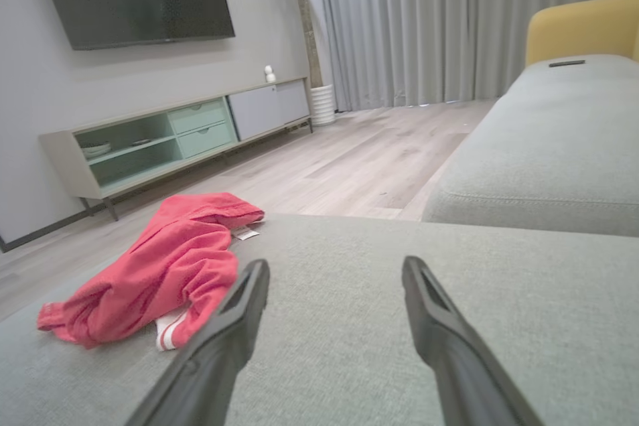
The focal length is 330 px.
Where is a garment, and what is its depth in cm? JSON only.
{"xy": [172, 274], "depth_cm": 27.7}
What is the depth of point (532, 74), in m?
1.56
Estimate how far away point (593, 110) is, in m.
0.71
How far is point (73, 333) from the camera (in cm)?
26.4
